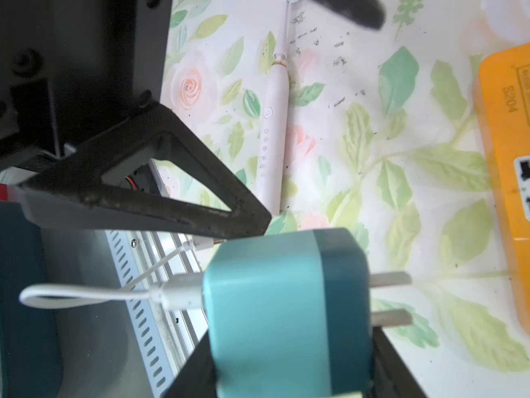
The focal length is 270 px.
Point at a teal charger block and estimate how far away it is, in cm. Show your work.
Pixel: (285, 285)
Opposite edges: (208, 323), (369, 309)
Span in the image = √((369 − 208)² + (323 − 309)²) = 162 px
True span ≈ 4.3 cm
Depth = focal length × true span / span in the image = 270 × 4.3 / 162 = 7.2 cm
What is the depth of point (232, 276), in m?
0.073
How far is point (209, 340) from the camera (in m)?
0.081
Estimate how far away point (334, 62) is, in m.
0.250
